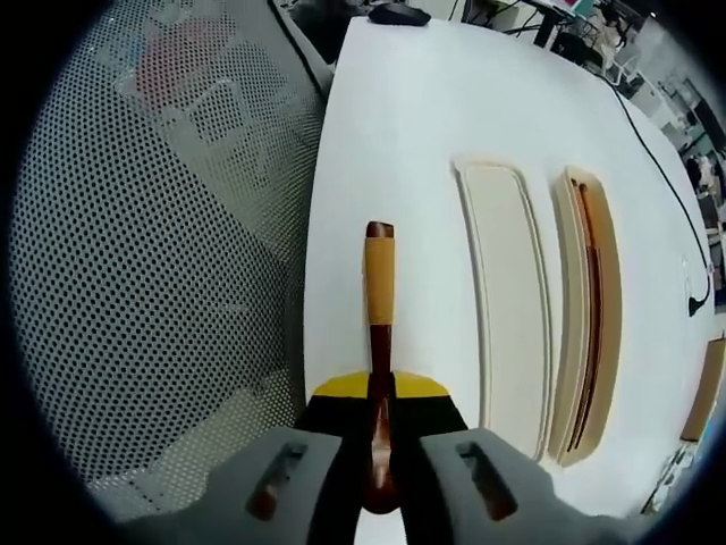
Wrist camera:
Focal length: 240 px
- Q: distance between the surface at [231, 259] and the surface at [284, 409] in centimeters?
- Around 10.4 cm.
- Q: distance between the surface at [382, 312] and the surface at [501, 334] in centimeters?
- Around 7.8 cm.
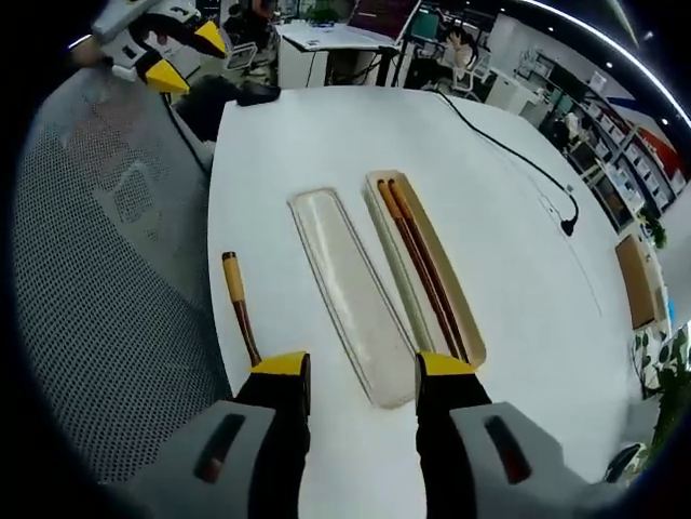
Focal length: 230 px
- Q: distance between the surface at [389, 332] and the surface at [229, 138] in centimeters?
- Around 37.5 cm.
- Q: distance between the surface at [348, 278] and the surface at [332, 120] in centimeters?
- Around 30.1 cm.
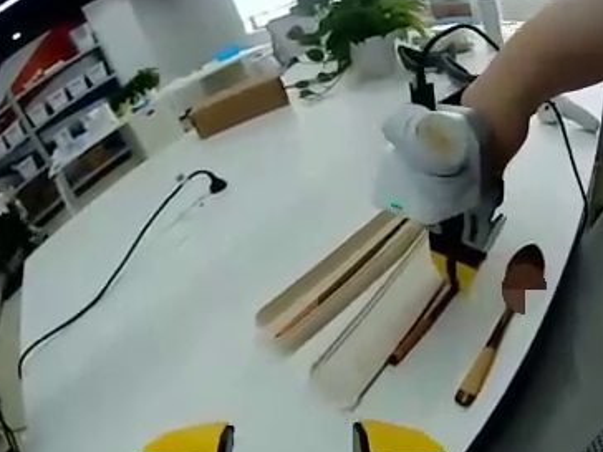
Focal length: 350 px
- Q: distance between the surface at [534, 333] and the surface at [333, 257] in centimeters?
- Around 22.9 cm.
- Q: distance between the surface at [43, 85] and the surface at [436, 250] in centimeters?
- Around 593.5 cm.
